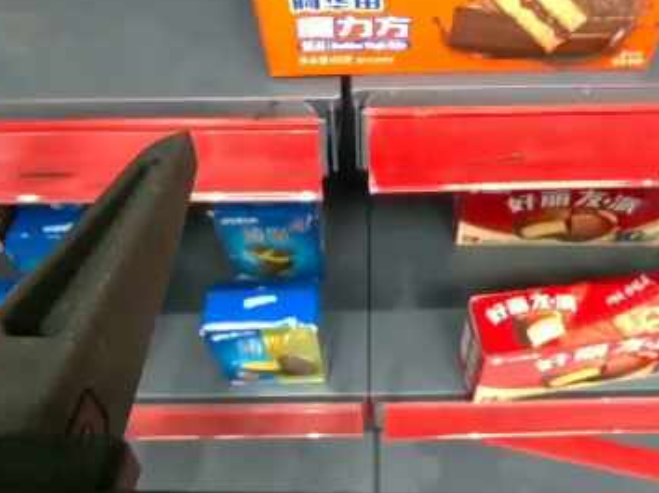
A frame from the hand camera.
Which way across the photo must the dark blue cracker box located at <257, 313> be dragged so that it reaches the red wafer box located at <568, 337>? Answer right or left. Right.
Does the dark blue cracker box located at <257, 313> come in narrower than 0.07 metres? No.
